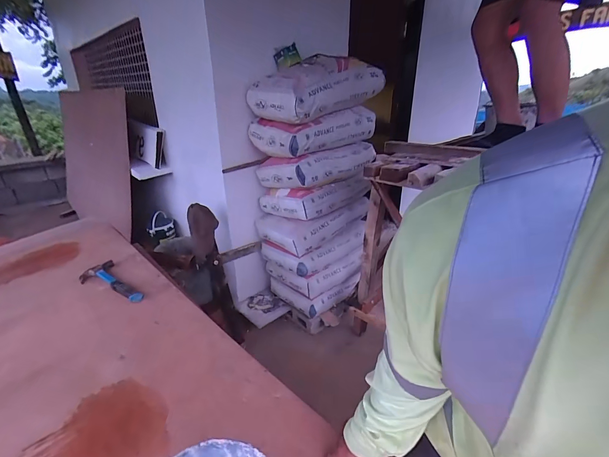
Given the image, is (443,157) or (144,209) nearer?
(443,157)

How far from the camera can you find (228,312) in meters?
1.69

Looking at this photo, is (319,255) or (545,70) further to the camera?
(319,255)

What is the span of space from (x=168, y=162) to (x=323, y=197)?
1.09 meters

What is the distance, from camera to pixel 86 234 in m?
1.46

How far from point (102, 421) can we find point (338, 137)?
129.7 cm

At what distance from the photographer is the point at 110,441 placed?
0.63 meters

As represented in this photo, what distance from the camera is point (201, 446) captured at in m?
0.44

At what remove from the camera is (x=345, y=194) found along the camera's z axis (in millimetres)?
1613

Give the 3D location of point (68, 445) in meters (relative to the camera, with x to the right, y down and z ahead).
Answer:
(-0.473, 0.435, 0.629)

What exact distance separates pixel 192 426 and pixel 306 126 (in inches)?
43.42

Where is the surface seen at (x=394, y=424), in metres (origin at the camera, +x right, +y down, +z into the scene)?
(0.130, 0.282, 0.451)

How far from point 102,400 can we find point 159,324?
23.6 centimetres

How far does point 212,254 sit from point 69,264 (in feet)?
1.88

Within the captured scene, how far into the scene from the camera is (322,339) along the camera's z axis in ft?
5.64

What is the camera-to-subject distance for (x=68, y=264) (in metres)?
1.25

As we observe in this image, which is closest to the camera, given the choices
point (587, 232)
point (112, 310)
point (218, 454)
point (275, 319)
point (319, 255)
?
point (587, 232)

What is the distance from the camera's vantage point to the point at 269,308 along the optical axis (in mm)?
1775

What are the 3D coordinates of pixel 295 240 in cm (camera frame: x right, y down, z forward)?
(-4.2, 5.8, 147.1)

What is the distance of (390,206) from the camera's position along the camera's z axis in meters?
1.38

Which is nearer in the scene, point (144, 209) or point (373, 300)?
point (373, 300)

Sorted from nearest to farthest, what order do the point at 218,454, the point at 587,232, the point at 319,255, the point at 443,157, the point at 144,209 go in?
the point at 587,232
the point at 218,454
the point at 443,157
the point at 319,255
the point at 144,209

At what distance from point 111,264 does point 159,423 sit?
2.467 ft
